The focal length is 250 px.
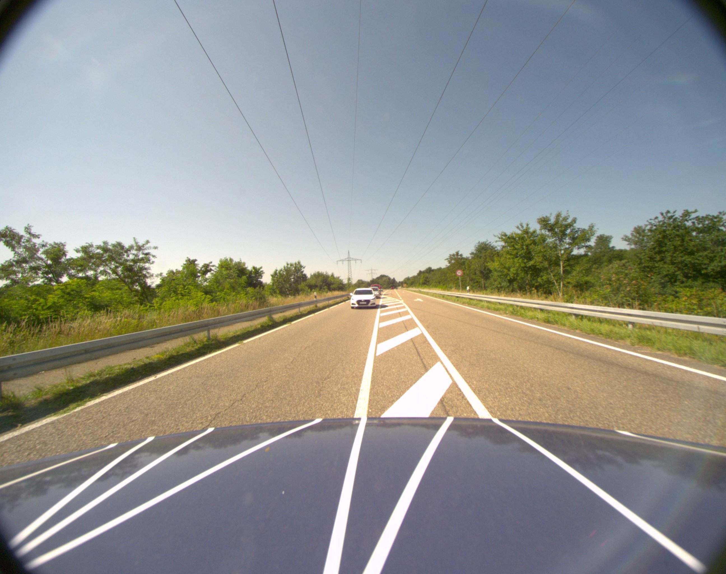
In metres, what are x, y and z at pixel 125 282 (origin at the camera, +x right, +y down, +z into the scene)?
(-17.35, -0.55, 18.54)

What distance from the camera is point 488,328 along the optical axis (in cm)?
924

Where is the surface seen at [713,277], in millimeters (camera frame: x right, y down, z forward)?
(32709, -1146, 23887)

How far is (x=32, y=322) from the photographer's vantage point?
29.1ft

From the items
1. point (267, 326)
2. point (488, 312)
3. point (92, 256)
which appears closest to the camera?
point (267, 326)

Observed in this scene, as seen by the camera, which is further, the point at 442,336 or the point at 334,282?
the point at 334,282

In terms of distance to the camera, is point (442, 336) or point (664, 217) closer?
point (442, 336)

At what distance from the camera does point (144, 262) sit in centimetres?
1794

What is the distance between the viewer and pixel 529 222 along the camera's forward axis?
2034 cm

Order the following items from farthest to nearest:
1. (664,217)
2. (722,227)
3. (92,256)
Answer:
(664,217)
(722,227)
(92,256)

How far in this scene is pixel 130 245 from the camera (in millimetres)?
18374

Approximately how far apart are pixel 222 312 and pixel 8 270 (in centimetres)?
955

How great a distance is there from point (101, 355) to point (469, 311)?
15.0 metres

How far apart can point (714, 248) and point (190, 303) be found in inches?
1557

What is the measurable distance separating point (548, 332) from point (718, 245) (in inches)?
1202

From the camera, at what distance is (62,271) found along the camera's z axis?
1347 cm

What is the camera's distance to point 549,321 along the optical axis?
8996mm

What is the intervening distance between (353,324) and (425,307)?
858 centimetres

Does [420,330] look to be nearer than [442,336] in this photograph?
No

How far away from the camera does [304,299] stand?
2604 centimetres

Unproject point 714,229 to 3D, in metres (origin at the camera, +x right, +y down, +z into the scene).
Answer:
(30.36, -5.18, 22.14)

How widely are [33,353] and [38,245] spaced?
1250 cm

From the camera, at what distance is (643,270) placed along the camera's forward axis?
2498 centimetres
